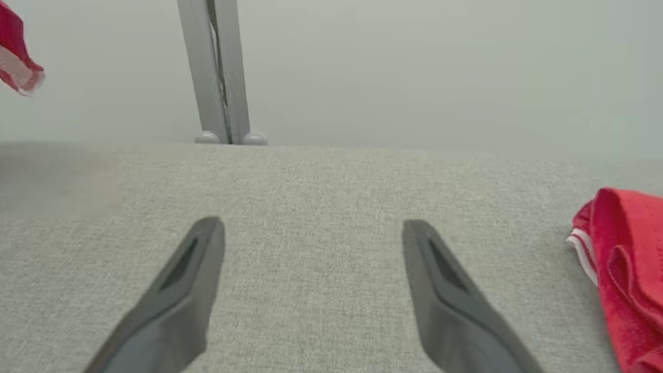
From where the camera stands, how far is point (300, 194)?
1.022 ft

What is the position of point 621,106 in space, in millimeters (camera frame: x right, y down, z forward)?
(400, -111, 656)

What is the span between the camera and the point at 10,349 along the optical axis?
196mm

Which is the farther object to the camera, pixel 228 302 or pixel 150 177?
pixel 150 177

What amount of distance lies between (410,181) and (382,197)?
31mm

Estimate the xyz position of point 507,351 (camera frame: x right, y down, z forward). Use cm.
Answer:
(2.7, 2.6, 7.2)

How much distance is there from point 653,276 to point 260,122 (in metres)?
0.566

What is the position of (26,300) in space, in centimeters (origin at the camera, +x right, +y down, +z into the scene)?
(-15.9, 5.9, 22.2)

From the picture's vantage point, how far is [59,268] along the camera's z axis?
0.795 feet

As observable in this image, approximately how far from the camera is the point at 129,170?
0.338 m

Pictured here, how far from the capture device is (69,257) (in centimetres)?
24.9

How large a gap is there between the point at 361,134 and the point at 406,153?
0.326 meters

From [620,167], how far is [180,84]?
0.553 metres

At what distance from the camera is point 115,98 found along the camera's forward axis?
67.3cm

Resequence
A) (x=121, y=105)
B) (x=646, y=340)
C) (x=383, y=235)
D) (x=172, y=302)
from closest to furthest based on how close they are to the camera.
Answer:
(x=172, y=302) < (x=646, y=340) < (x=383, y=235) < (x=121, y=105)

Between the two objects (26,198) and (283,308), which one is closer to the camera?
(283,308)

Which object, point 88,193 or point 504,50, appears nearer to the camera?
point 88,193

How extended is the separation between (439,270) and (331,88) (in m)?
0.589

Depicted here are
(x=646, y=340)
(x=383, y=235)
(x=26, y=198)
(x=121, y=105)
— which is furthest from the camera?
(x=121, y=105)

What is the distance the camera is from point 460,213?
0.295m

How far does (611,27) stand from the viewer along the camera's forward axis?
60.1cm

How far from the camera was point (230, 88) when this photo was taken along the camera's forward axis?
2.184 ft

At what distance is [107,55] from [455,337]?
2.276ft
